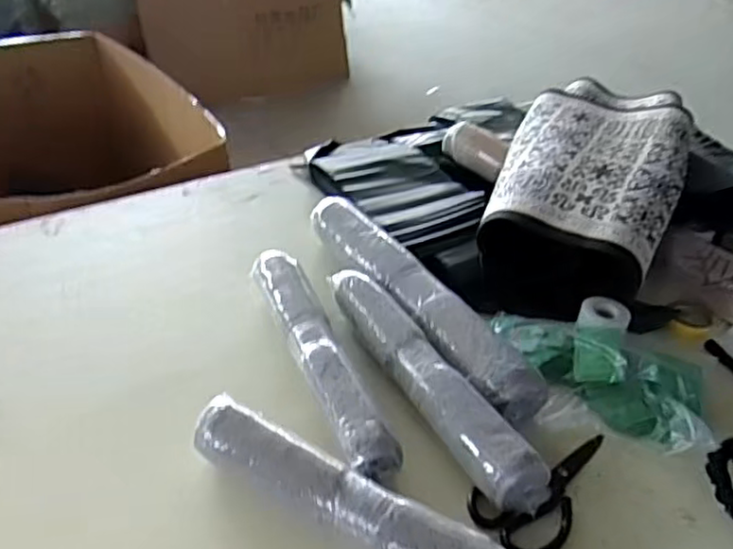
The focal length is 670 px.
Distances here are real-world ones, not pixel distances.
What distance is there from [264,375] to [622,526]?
1.529 ft

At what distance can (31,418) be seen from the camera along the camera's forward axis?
0.806 m

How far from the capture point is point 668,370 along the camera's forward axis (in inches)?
32.90

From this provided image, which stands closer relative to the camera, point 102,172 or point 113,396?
point 113,396

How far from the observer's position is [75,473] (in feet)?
2.445

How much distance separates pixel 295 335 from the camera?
2.827 feet

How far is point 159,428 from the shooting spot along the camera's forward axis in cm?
79.9

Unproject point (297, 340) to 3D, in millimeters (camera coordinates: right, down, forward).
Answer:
(-89, 85, 857)

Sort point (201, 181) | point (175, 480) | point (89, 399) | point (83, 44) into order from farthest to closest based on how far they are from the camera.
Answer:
point (83, 44) → point (201, 181) → point (89, 399) → point (175, 480)

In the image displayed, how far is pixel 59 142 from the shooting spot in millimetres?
1860

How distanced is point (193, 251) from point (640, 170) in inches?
27.44

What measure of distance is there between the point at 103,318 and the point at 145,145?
1.078 metres

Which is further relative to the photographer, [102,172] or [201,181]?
[102,172]

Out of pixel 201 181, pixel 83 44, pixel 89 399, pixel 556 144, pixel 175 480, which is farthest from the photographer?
pixel 83 44

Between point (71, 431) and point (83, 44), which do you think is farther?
point (83, 44)

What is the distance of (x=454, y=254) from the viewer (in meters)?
1.015

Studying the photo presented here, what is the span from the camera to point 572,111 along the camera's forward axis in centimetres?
115.5

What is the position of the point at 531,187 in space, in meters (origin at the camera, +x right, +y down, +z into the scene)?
(0.240, -0.127, 0.991)

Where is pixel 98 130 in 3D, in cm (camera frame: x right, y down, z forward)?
(-75.5, -40.5, 187.6)

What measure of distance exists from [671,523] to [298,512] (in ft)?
1.351

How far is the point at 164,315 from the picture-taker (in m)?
0.959

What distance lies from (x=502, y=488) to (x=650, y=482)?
200 millimetres

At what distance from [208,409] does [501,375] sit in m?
0.343
